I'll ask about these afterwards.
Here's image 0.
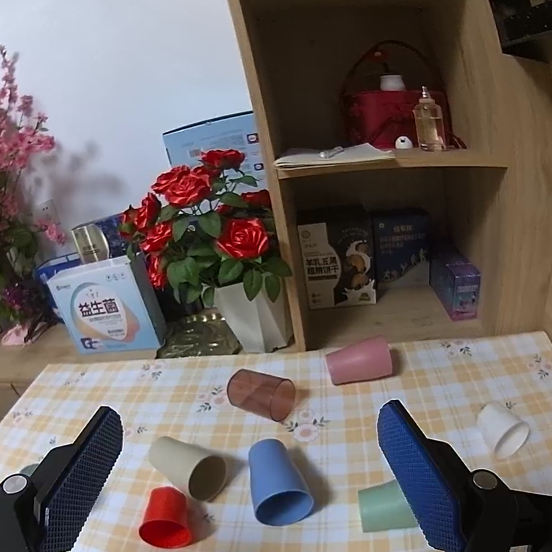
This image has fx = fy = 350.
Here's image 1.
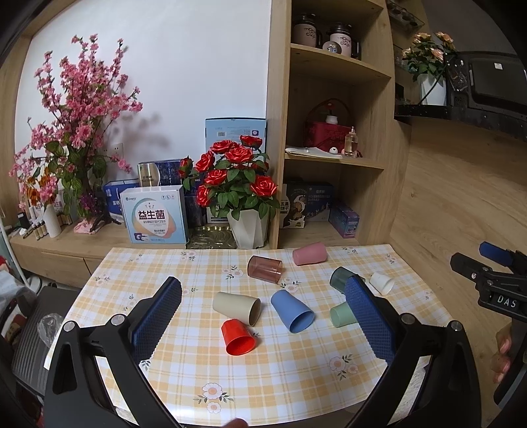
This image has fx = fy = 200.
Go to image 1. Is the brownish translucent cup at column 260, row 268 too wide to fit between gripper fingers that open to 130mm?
No.
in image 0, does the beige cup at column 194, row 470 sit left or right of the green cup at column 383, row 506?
Left.
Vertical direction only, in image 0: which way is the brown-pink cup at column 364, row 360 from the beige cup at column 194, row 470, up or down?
Up.
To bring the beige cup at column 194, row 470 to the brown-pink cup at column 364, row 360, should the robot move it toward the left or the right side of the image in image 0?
Right.
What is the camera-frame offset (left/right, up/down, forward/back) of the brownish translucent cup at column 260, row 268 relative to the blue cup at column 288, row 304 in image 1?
66mm left, 55mm up, 140mm forward.
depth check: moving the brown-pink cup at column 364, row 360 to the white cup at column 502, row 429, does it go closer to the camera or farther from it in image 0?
Closer.
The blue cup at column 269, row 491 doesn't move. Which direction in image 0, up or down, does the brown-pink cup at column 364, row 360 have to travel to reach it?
Down.
